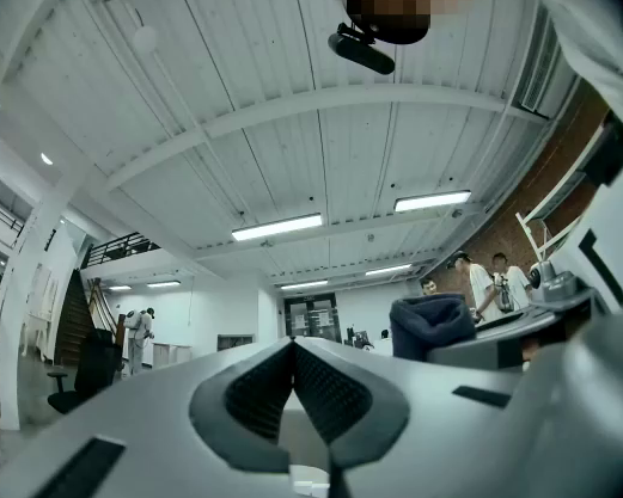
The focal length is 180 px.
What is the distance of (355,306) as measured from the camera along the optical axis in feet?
17.487

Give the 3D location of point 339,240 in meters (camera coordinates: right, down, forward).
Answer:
(0.563, -0.170, 3.669)

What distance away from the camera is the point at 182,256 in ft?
9.492

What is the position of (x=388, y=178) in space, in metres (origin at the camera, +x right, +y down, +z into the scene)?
(1.057, -0.954, 2.305)

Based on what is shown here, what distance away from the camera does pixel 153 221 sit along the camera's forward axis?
7.314 feet

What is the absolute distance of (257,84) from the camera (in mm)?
1134

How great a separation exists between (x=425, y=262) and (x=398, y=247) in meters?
1.376

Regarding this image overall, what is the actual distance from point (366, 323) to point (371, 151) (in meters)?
4.663

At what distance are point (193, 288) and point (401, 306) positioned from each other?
5.289m

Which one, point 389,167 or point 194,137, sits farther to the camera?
point 389,167

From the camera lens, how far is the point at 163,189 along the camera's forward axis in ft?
5.988

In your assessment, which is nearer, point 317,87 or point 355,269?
point 317,87

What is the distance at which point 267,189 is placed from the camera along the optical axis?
2193 mm

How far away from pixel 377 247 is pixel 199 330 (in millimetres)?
4752

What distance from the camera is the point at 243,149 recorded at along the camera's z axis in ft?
5.456

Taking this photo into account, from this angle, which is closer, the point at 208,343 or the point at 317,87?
the point at 317,87

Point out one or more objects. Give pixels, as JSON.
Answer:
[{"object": "cloth", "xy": [429, 321]}]

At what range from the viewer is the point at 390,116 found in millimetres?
1536
